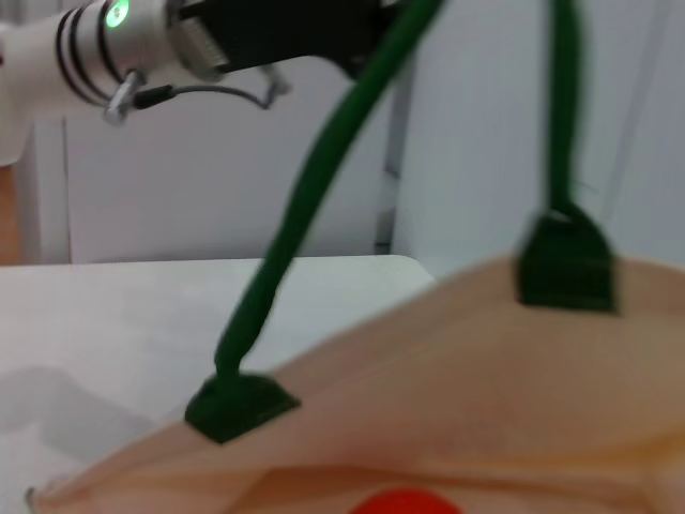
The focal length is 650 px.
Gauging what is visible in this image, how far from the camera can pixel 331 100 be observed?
80.1 cm

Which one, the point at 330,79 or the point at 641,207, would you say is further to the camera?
the point at 330,79

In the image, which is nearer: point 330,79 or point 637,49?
point 637,49

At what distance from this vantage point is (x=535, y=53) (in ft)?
1.940

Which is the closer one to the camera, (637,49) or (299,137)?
(637,49)

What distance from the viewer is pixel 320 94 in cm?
79.4

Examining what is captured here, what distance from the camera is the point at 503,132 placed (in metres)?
0.644

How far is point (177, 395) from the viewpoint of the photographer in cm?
51.6

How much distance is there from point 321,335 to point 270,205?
0.250 metres

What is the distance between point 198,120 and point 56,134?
15.1 centimetres

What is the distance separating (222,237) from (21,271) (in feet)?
0.737

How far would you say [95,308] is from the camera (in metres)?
0.645

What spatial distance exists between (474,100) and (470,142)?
4.5 centimetres

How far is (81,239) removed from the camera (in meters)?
0.749

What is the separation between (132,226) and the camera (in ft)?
2.513

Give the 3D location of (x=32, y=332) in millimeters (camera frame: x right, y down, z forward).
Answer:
(-287, 67, 592)

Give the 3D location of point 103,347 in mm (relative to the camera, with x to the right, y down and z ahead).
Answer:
(-218, 79, 577)

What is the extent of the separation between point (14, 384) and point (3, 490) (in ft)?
0.415

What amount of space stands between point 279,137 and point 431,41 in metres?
0.216

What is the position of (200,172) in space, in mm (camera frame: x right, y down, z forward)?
(-178, -102, 774)

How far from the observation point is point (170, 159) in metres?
0.754
